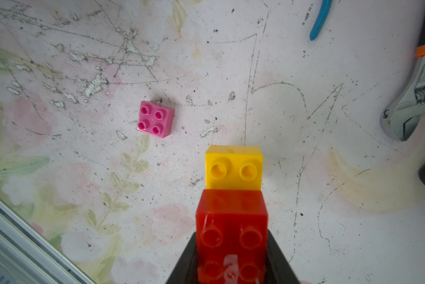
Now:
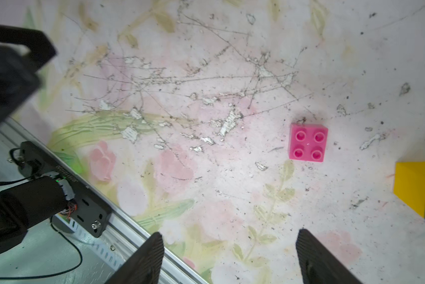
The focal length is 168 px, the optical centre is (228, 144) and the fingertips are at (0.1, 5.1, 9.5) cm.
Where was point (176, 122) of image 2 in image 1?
[37, 69]
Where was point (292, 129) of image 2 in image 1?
[142, 104]
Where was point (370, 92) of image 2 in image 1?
[209, 91]
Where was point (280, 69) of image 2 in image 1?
[145, 49]
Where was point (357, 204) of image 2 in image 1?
[195, 183]
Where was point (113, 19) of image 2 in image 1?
out of view
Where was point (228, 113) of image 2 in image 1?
[94, 75]
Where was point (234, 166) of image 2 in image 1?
[95, 130]
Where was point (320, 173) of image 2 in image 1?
[169, 151]
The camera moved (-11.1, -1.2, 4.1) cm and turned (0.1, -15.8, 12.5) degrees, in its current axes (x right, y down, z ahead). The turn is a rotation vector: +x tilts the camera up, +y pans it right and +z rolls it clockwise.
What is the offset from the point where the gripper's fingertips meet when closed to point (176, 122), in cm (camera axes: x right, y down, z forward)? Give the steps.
Same point in image 1: (37, 69)
Lens distortion: small
With the camera's turn undone = (37, 69) rotated by (-0.1, 15.8, -12.5) degrees = (111, 115)
Parallax in x = 111 - 176 = -65 px
Pixels from centre = 111 - 228 = -117 px
Depth = (focal length * move right - pixels from centre * move ahead) / parallax = (168 * (-11.1) - (-117) * 4.1) / (-65) = (-1864.8 - (-479.7)) / (-65) = -1385.1 / (-65) = 21.3 cm
Right of the camera ~ -6.5 cm
Down from the camera ~ -2.6 cm
From the fingertips = (right, down, depth) - fingertips = (-6.5, -2.6, 21.3) - (0.1, 5.1, 9.5) = (-6.6, -7.7, 11.8) cm
Between the fingers? no
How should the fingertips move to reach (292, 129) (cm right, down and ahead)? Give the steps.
Same point in image 1: (142, 104)
Lens distortion: small
With the camera's turn undone = (142, 104) rotated by (-0.1, 15.8, -12.5) degrees = (188, 121)
Parallax in x = 188 - 292 = -104 px
Pixels from centre = 188 - 228 = -40 px
Depth = (focal length * move right - pixels from centre * move ahead) / parallax = (168 * (-11.1) - (-40) * 4.1) / (-104) = (-1864.8 - (-164)) / (-104) = -1700.8 / (-104) = 16.4 cm
Right of the camera ~ 6.2 cm
Down from the camera ~ -1.3 cm
From the fingertips = (right, down, depth) - fingertips = (6.2, -1.3, 16.4) - (0.1, 5.1, 9.5) = (6.1, -6.4, 6.9) cm
Between the fingers? no
